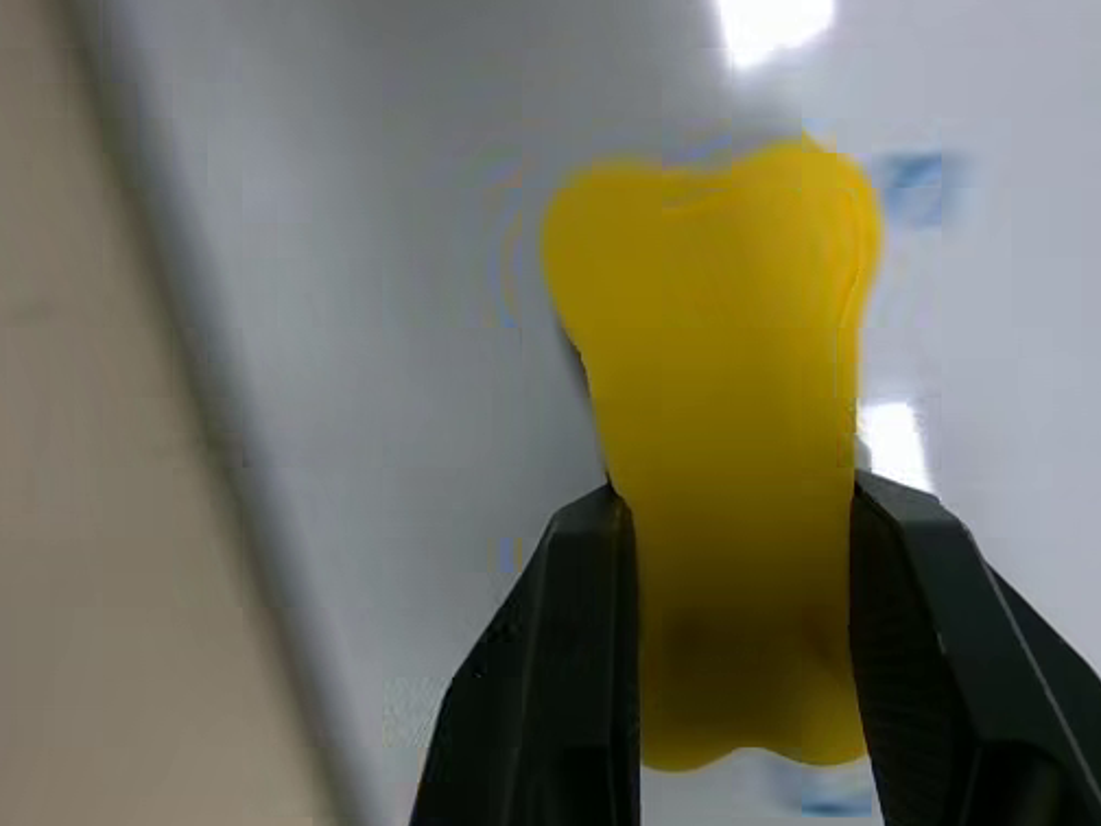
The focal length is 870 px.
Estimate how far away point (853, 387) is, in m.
0.090
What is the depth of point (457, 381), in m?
0.115
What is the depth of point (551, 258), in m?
0.088
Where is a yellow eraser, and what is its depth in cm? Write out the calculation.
Position in the image: (719, 435)
Opposite edges: (707, 168), (733, 749)
Apparent size = sqrt((733 - 707)^2 + (749 - 168)^2) = 582 px
True size: about 6.1 cm
Depth = focal length * true size / apparent size = 870 * 6.1 / 582 = 9.1 cm
